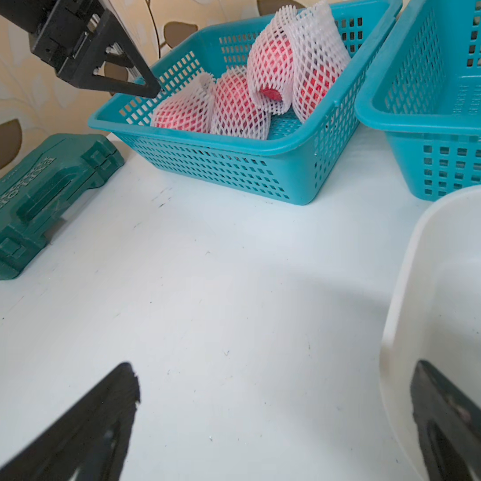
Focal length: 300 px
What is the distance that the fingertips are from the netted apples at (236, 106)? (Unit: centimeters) Approximately 33.8 cm.
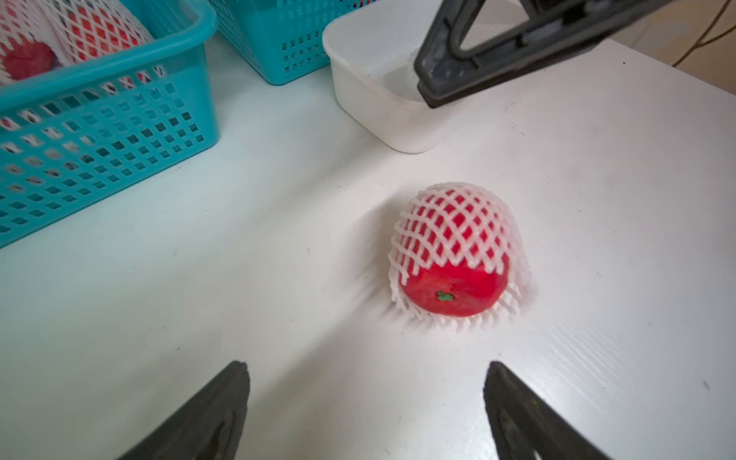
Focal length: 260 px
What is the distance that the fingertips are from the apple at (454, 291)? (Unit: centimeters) Approximately 7.4 cm.
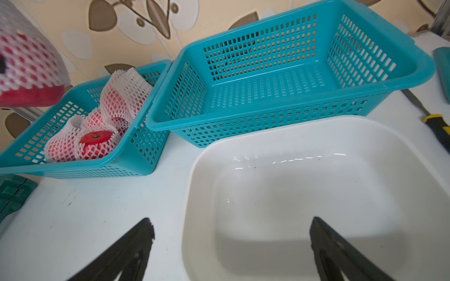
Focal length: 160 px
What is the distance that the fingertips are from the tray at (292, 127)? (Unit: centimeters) Approximately 15.2 cm.
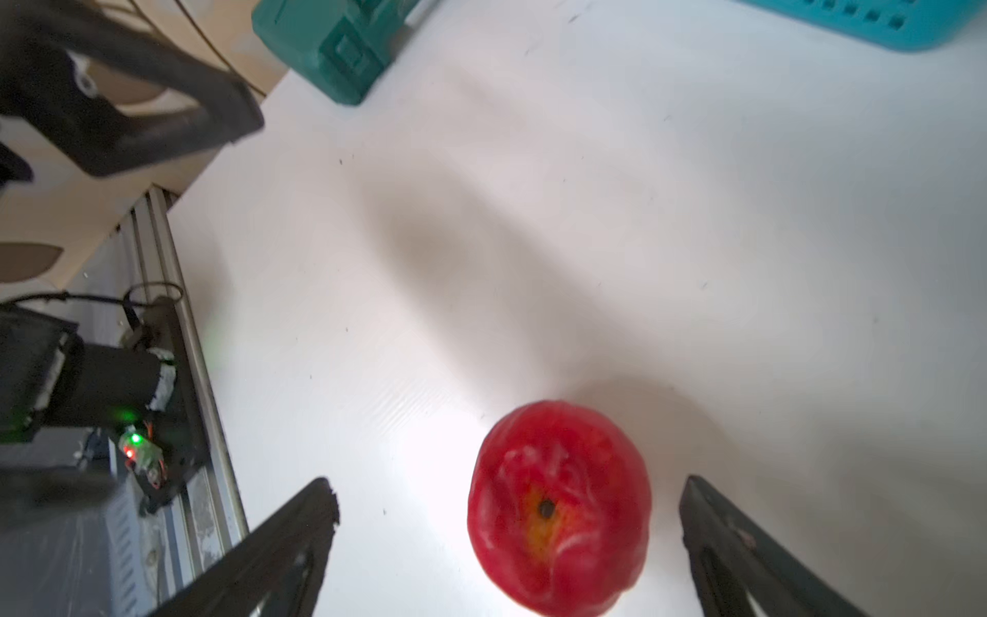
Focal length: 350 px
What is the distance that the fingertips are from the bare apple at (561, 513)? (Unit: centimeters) Approximately 3.7 cm.
